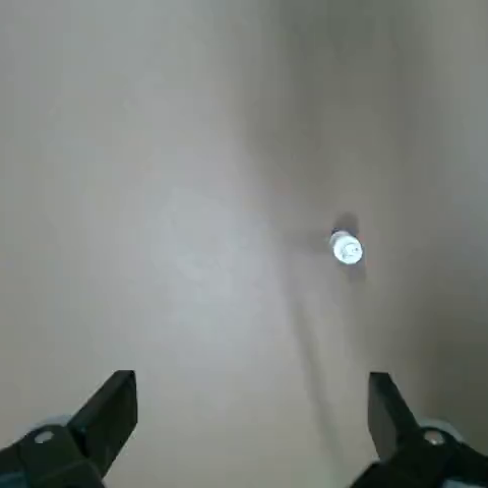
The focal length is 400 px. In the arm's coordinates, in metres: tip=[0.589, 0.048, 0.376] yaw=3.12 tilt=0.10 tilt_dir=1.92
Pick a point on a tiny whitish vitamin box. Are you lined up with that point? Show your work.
Tiny whitish vitamin box: at (346, 248)
Going straight down, the gripper lands at: (264, 224)
Gap right in the picture ≈ 0.099 m
Gap up in the picture ≈ -0.021 m
Picture right, in the arm's axes = (cos(yaw), sin(yaw)) = (cos(3.12), sin(3.12)) = (-1.000, 0.022)
Picture up, in the arm's axes = (-sin(yaw), cos(yaw)) = (-0.022, -1.000)
Move = gap right × picture right + gap up × picture up = 0.099 × (-1.000, 0.022) + (-0.021) × (-0.022, -1.000) = (-0.099, 0.023) m
New position = tip + move = (0.589, 0.048) + (-0.099, 0.023) = (0.490, 0.071) m
Distance to move = √((-0.099)² + 0.023²) = 0.102 m
Lined up (within 0.02 m)? 0.102 ≥ 0.02, so no
